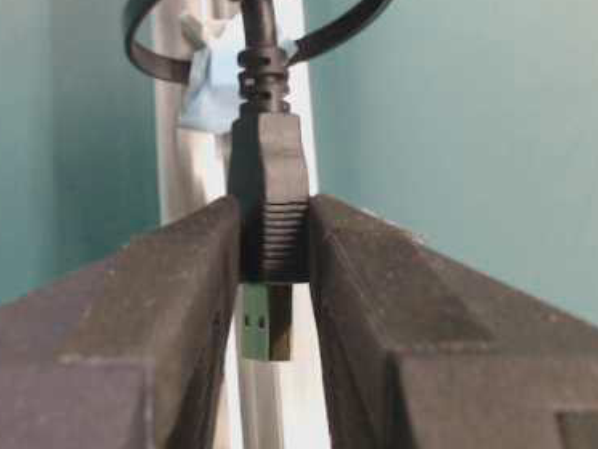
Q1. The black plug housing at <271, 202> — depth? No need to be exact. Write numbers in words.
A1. Sixteen centimetres

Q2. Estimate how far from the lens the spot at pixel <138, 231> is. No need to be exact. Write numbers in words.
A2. Twenty-two centimetres

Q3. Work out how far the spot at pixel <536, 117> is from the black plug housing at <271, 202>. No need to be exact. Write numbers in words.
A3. Ten centimetres

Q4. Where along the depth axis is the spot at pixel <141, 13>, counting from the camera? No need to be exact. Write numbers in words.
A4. Sixteen centimetres

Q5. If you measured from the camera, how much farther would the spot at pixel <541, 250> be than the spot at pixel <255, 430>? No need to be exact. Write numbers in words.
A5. Four centimetres

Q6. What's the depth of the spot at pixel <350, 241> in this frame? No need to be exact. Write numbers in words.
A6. Twelve centimetres

